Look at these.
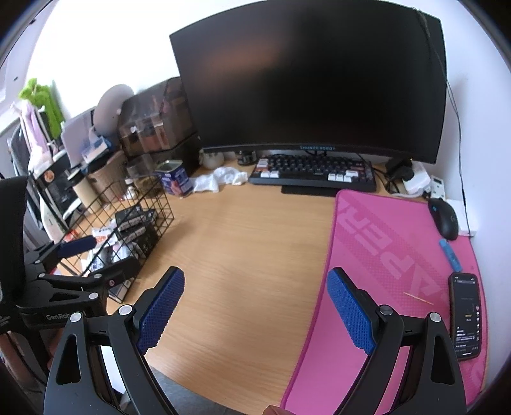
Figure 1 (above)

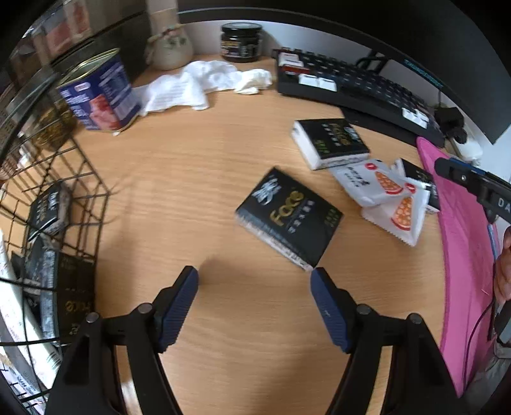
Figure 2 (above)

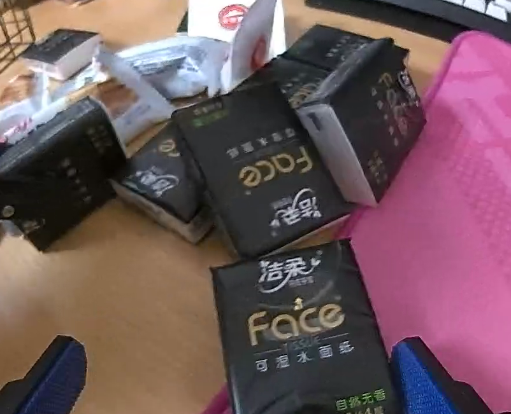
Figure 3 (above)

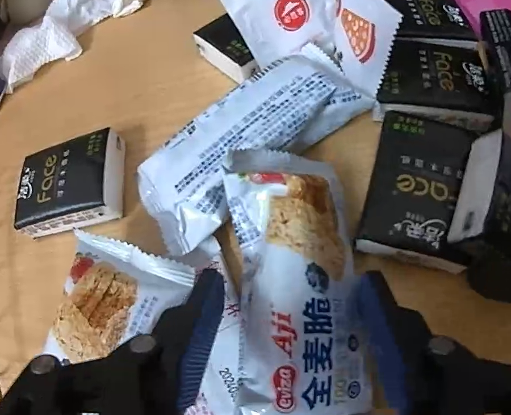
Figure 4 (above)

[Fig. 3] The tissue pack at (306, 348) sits 4.2in from the camera.
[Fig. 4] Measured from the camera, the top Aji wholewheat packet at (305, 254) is 4.4in away.
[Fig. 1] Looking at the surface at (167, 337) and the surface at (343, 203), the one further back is the surface at (343, 203).
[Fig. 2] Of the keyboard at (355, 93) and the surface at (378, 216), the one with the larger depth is the keyboard at (355, 93).
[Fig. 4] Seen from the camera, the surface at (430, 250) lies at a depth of 4.6in.
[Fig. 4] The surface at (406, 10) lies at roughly 6.6in from the camera.
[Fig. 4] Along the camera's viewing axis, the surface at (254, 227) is 4.6in out.
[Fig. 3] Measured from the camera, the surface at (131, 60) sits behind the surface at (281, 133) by 2.8in.
